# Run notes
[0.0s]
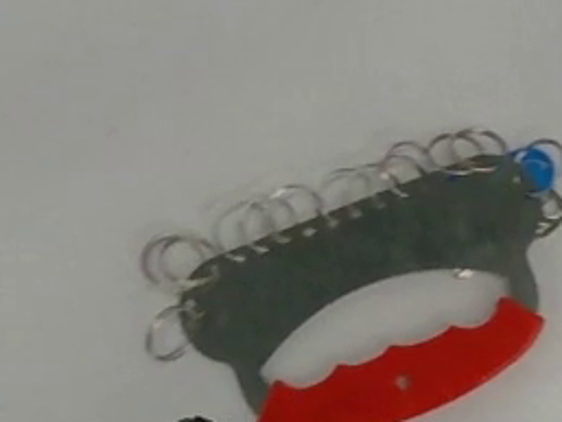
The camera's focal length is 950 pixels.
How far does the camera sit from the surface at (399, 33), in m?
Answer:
The surface at (399, 33) sits about 0.397 meters away.
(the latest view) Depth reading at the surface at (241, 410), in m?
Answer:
Around 0.382 meters.
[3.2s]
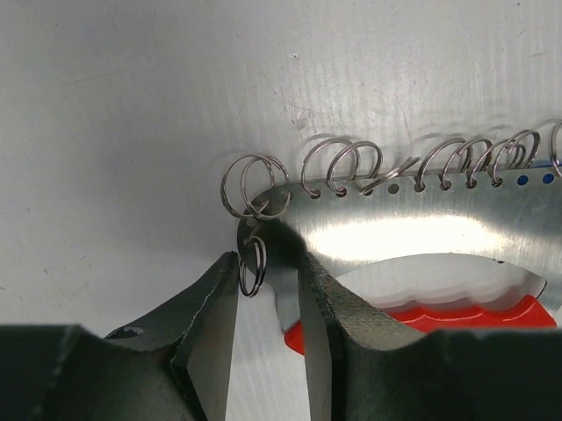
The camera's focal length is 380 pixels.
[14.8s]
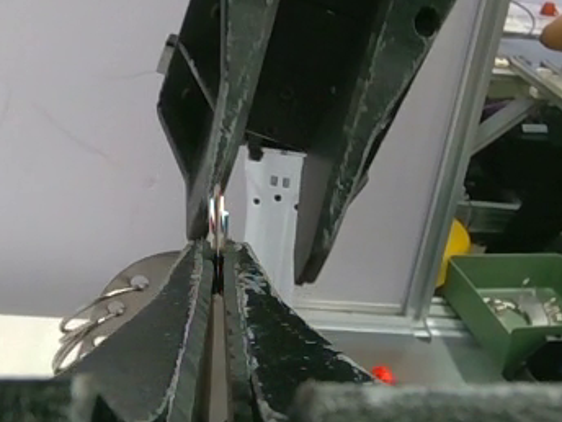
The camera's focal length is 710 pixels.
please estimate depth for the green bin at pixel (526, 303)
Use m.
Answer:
Looks like 1.034 meters.
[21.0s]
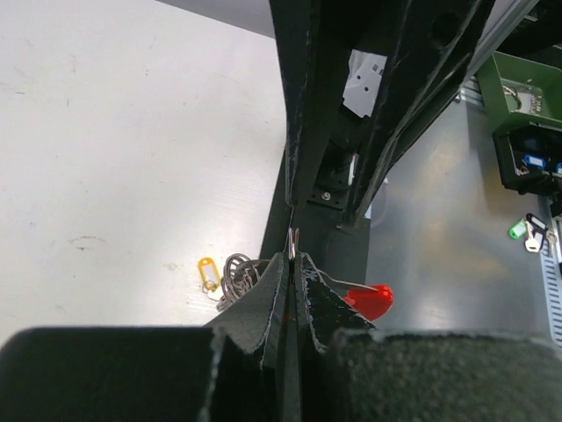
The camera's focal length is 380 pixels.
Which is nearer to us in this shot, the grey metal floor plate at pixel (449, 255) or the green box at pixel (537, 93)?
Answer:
Pretty sure it's the grey metal floor plate.
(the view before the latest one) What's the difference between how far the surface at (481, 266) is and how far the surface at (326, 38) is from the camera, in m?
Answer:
0.822 meters, approximately.
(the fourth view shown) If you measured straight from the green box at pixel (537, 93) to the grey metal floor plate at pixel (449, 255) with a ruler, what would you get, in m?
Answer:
About 0.526 meters, straight-line.
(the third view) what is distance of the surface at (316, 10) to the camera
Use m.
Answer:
It's roughly 0.217 meters from the lens.
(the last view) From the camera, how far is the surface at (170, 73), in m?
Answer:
The depth is 0.667 meters.
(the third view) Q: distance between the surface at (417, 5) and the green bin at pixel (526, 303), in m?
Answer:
I get 0.901 meters.
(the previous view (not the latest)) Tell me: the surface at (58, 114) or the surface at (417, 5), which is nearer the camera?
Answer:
The surface at (417, 5) is closest.
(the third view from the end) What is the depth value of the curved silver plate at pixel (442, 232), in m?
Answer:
That's 0.152 meters.
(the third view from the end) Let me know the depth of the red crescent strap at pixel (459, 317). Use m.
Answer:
Close to 0.162 meters.
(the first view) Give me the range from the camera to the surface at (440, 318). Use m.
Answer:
It's roughly 0.369 meters from the lens.
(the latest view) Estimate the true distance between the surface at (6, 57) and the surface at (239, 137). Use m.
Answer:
approx 0.382 meters
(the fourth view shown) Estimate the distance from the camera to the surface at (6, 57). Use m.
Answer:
It's about 0.615 meters away.
